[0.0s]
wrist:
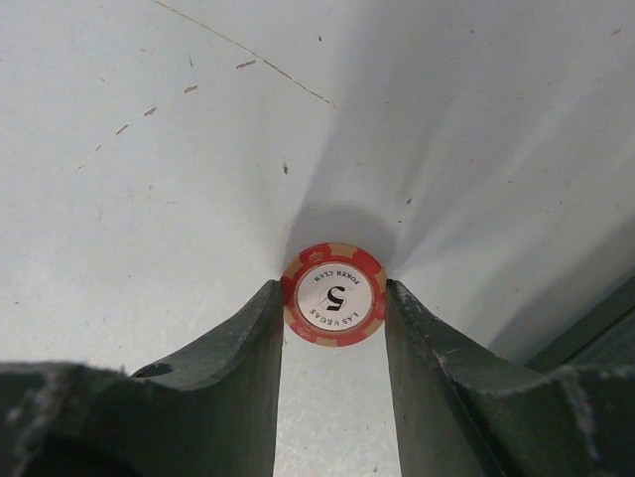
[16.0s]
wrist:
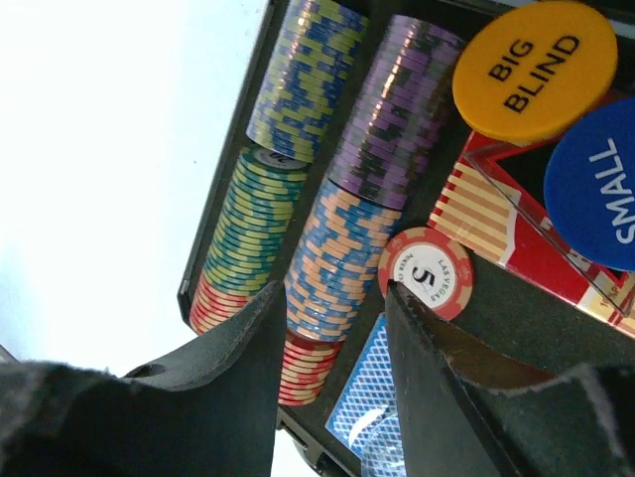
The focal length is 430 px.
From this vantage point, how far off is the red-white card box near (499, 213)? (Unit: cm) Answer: ~14.6 cm
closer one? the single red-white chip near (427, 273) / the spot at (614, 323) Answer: the spot at (614, 323)
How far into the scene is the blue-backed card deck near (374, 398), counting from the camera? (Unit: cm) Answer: ~18.0 cm
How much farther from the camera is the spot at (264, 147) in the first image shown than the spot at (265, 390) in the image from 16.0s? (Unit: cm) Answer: 4.1 cm
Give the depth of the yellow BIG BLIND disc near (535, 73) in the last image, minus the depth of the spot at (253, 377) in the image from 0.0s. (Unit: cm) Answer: 4.6 cm
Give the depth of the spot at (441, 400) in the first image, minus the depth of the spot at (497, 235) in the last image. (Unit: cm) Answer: -8.2 cm
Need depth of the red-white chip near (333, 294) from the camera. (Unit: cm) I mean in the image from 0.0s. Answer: ~15.2 cm
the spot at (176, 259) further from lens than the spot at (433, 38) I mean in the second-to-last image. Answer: yes
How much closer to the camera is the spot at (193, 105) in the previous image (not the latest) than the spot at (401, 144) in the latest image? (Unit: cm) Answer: 2.2 cm
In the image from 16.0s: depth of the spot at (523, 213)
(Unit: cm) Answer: ~13.9 cm
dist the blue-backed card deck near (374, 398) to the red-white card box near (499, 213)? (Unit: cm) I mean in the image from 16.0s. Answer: ~9.3 cm
